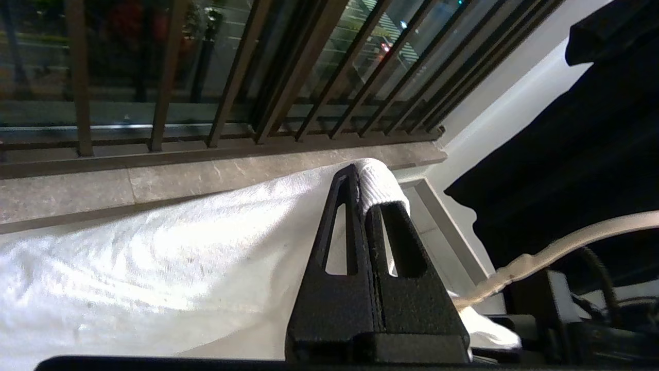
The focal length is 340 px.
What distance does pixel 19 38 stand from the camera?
20.03 inches

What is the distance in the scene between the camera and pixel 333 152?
109.1 centimetres

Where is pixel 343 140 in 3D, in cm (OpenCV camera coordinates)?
(3.9, -16.0, 108.0)

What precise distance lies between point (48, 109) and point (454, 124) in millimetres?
1266

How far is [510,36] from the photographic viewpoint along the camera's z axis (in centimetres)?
101.1

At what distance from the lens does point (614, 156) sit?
579 millimetres

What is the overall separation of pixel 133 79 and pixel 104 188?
24.0 cm

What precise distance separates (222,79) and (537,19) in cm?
92.5

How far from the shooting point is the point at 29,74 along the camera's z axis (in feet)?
1.81

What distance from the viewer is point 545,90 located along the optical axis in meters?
1.13

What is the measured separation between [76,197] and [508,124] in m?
1.34

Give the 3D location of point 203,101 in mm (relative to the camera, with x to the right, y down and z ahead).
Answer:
(-292, -203, 761)

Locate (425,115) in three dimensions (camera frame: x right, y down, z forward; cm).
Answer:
(34.8, -27.5, 123.4)

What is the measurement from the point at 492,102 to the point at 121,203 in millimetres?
1201

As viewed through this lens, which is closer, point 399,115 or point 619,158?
point 619,158

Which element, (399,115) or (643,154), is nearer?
(643,154)

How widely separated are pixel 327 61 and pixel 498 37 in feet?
1.83

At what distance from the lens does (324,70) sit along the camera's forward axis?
82.5 centimetres

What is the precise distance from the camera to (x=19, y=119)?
0.61 meters

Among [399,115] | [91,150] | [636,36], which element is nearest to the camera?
[636,36]

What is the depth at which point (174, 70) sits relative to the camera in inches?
24.60

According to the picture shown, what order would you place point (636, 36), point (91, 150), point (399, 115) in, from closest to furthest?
point (636, 36) < point (91, 150) < point (399, 115)

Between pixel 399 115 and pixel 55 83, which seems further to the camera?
pixel 399 115
